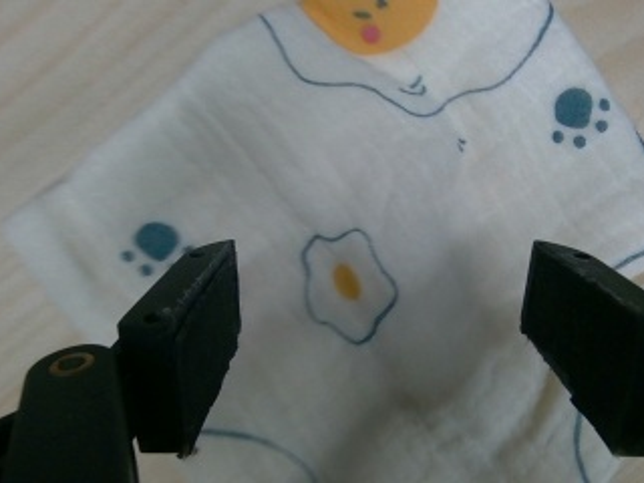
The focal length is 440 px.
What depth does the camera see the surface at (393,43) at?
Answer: 12.0 cm
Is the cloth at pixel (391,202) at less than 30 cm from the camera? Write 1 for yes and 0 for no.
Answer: 1
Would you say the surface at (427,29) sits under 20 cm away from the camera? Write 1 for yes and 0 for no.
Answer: 1
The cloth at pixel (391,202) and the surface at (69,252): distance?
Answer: 9.3 cm
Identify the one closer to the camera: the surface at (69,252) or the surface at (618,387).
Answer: The surface at (618,387)
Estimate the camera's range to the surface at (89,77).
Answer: 12.5 cm
